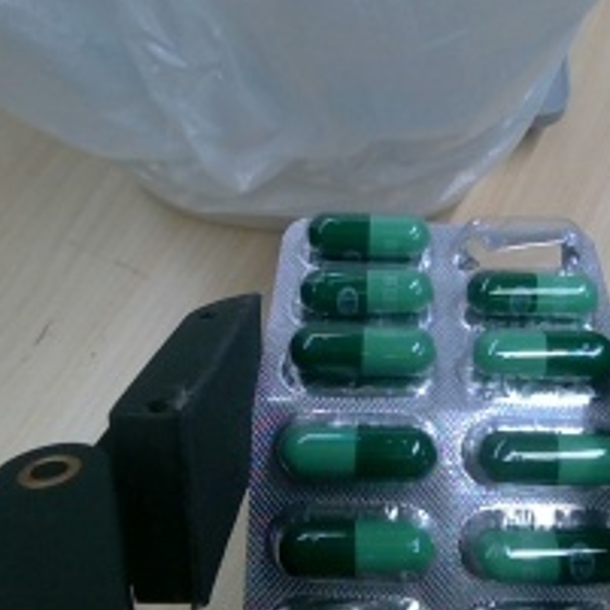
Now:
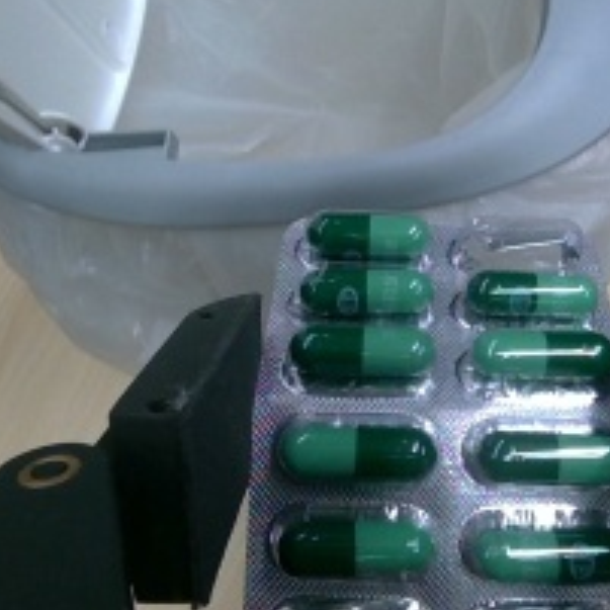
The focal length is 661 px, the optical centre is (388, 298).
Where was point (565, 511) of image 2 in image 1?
moved
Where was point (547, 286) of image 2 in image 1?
moved
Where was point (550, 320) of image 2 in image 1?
moved
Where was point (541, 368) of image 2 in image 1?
moved
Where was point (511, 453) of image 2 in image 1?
moved
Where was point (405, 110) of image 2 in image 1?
out of view
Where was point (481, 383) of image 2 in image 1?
moved
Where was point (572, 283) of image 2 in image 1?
moved
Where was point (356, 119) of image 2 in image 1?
out of view
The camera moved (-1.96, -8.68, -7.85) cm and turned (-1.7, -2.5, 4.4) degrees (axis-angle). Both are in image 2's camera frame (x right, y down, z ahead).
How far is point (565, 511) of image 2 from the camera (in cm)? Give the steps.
Same point in image 1: it moved, so can't triangulate
Estimated depth: about 7.8 cm
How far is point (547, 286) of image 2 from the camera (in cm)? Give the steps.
Same point in image 1: it moved, so can't triangulate
Estimated depth: about 9.1 cm
